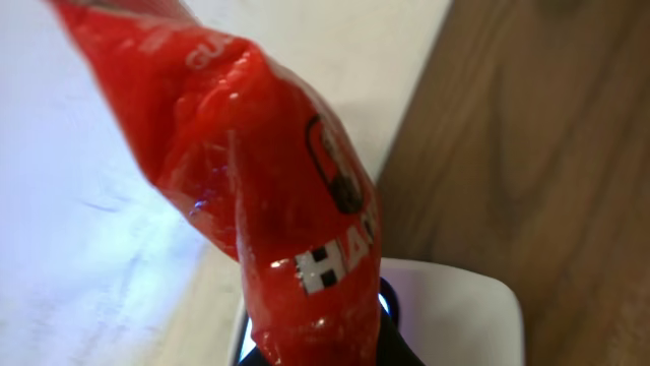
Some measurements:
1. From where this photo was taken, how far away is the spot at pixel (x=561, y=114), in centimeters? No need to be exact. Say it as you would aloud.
Eighteen centimetres.
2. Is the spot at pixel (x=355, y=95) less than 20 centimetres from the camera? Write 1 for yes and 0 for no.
0
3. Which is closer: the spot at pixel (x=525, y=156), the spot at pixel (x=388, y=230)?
The spot at pixel (x=525, y=156).
